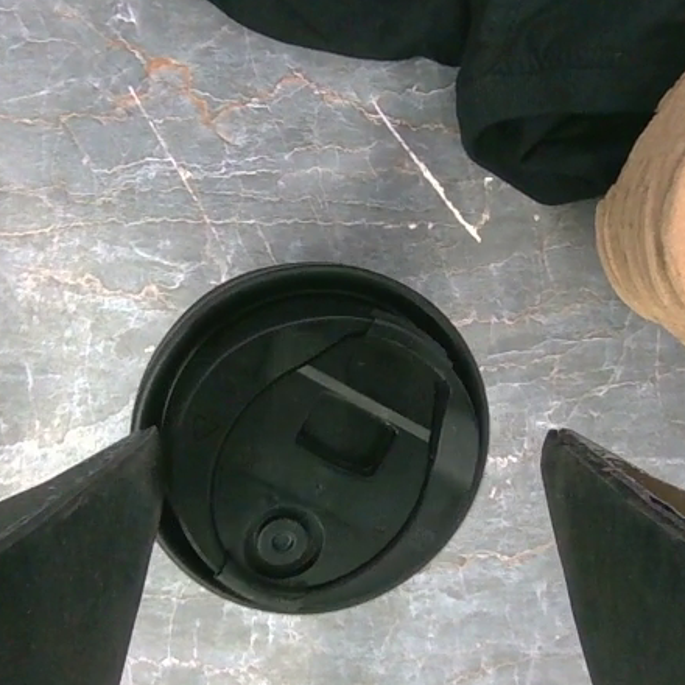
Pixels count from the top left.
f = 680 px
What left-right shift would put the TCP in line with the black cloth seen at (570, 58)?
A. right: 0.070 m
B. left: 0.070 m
A. right: 0.070 m
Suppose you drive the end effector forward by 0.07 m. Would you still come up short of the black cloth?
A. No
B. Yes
B. Yes
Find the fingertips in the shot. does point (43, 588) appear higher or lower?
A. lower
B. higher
A. lower
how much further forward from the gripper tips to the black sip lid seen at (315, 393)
0.014 m
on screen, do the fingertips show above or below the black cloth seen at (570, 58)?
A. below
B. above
A. below
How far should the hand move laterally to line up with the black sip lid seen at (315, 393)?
left: 0.009 m
